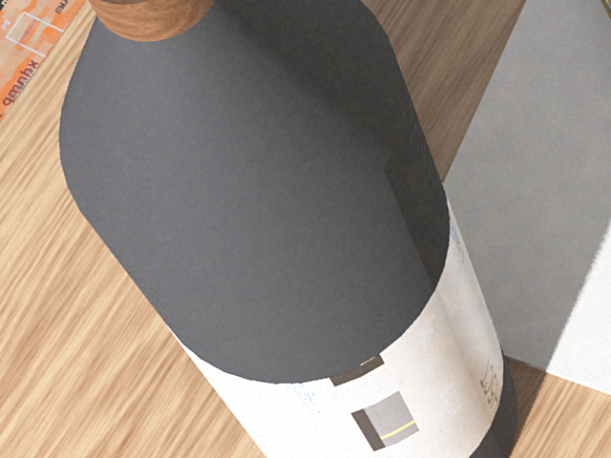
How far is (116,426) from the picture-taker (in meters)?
0.729

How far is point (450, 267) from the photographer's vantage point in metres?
0.560

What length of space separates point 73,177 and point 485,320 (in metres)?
0.176

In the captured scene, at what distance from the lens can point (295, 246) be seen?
0.476 metres

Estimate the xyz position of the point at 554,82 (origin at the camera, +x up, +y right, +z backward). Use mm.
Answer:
(54, 92, -744)

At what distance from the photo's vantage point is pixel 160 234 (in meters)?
0.477

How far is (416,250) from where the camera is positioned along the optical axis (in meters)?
0.525

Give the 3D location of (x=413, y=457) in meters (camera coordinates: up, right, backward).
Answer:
(-0.071, 0.034, -0.621)

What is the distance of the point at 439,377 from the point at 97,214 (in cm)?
14.2

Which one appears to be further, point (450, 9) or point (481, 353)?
point (450, 9)

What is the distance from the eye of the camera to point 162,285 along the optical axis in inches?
19.59

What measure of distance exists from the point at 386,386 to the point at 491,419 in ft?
0.309

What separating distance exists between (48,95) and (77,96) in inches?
12.49

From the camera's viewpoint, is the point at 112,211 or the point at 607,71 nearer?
the point at 112,211

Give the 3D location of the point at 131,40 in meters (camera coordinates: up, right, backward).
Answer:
(0.041, -0.038, -0.438)

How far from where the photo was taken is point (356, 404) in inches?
22.38

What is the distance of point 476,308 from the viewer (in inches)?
23.78

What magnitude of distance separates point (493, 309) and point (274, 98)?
0.893 ft

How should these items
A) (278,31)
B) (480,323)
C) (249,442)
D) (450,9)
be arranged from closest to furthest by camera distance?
(278,31), (480,323), (249,442), (450,9)

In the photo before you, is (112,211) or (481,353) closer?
(112,211)

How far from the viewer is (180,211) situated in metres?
0.470

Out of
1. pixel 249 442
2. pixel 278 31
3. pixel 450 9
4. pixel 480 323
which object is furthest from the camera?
pixel 450 9
